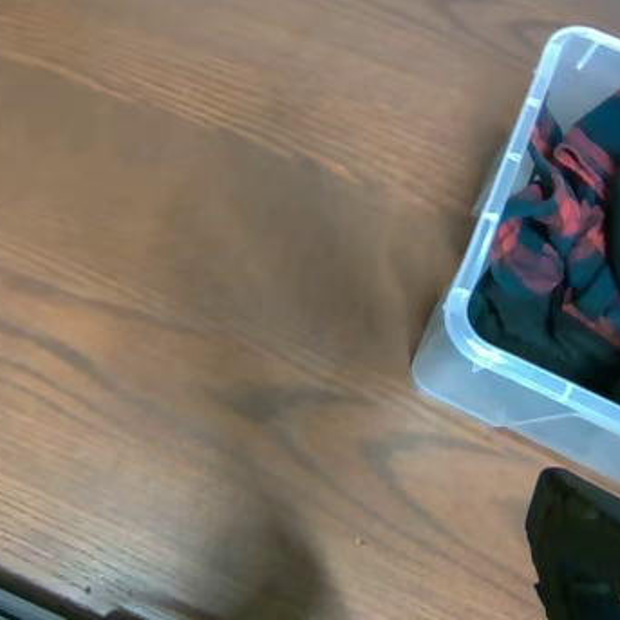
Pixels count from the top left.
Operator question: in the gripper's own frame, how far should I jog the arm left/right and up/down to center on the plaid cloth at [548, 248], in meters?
right: 0.205 / down: 0.069
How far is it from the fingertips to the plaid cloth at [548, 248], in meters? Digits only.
0.361
